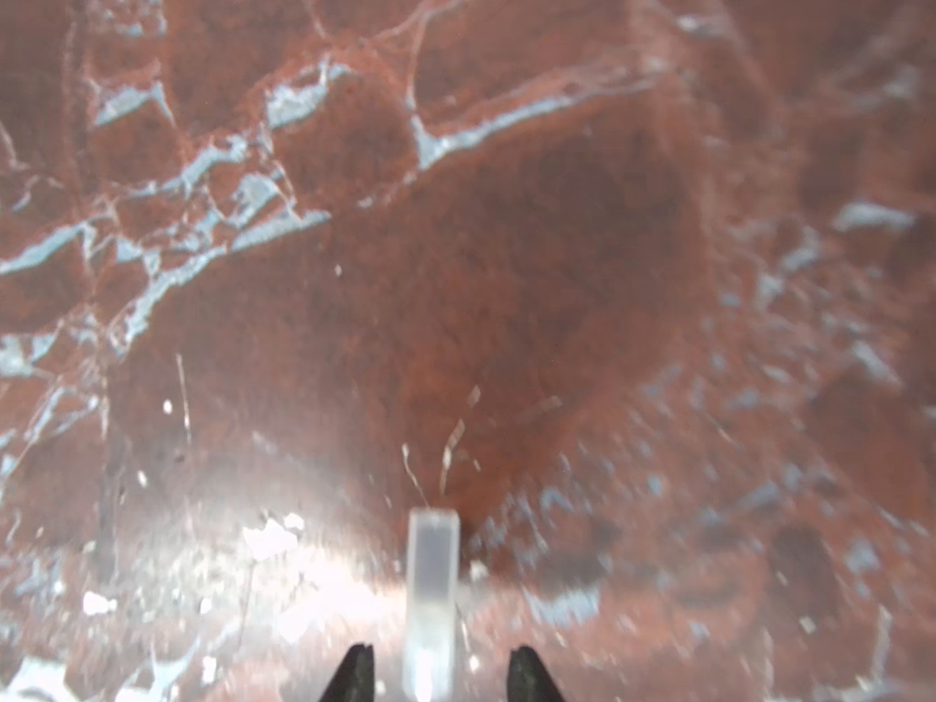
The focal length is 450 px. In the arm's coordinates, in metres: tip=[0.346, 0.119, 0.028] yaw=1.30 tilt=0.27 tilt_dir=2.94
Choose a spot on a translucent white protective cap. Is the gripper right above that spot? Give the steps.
Translucent white protective cap: at (432, 525)
Going straight down, the gripper lands at: (440, 622)
Gap right in the picture ~ -0.002 m
Gap up in the picture ~ 0.021 m
Picture right, in the arm's axes = (cos(yaw), sin(yaw)) = (cos(1.30), sin(1.30)) = (0.267, 0.964)
Picture up, in the arm's axes = (-sin(yaw), cos(yaw)) = (-0.964, 0.267)
Move = gap right * picture right + gap up * picture up = -0.002 * (0.267, 0.964) + 0.021 * (-0.964, 0.267) = (-0.021, 0.004) m
New position = tip + move = (0.346, 0.119) + (-0.021, 0.004) = (0.325, 0.123) m
Distance to move = sqrt((-0.021)**2 + 0.004**2) = 0.021 m
Lined up (within 0.02 m)? 0.021 >= 0.02, so no
